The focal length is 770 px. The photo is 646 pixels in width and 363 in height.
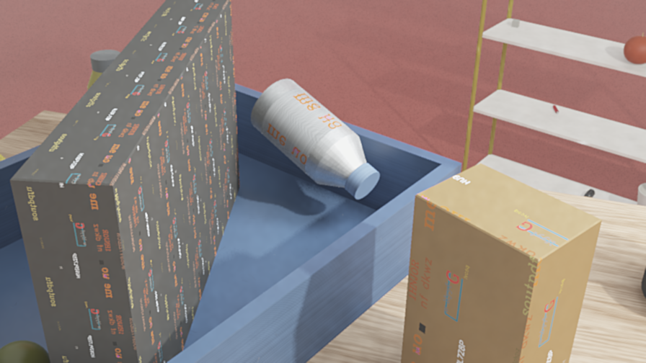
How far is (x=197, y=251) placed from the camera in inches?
22.98

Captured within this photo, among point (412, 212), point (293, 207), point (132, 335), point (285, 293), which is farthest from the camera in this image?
point (293, 207)

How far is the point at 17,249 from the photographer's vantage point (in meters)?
0.660

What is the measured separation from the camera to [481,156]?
2436mm

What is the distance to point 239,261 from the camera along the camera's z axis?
649 millimetres

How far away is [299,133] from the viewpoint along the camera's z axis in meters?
0.671

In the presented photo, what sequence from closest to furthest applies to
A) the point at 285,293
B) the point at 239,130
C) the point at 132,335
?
the point at 132,335, the point at 285,293, the point at 239,130

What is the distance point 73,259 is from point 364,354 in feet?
0.768

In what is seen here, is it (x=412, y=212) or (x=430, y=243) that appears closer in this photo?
(x=430, y=243)

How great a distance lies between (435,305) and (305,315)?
95 mm

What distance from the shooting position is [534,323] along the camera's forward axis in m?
0.434

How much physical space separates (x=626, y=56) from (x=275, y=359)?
1645 millimetres

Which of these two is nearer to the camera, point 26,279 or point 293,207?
point 26,279

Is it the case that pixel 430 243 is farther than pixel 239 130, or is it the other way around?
pixel 239 130

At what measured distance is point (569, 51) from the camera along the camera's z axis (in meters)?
1.987

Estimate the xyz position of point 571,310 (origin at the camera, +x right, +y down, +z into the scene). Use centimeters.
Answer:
(14.9, 7.8, 46.3)

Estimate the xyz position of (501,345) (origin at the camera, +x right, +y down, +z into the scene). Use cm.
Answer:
(10.3, 9.5, 44.7)

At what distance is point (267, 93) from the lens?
691 mm

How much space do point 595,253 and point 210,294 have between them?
1.091 ft

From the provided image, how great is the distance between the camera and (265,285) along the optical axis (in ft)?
2.040

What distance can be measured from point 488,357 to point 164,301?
0.206 meters

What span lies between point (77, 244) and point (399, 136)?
218.3cm

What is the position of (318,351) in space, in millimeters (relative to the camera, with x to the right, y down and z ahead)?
(-3, 124, 560)
